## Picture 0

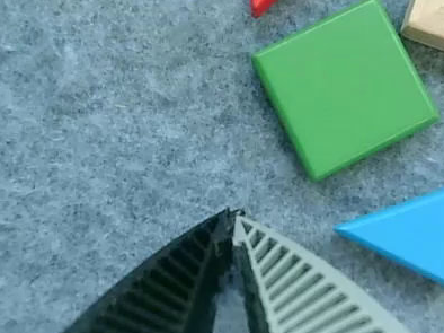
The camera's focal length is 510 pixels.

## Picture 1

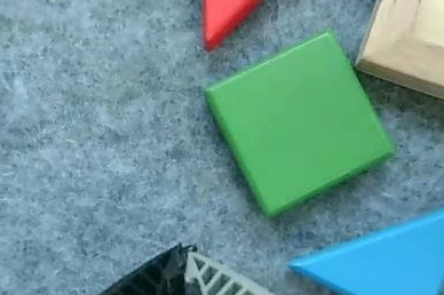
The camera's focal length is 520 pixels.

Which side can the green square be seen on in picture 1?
Right.

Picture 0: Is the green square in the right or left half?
Right.

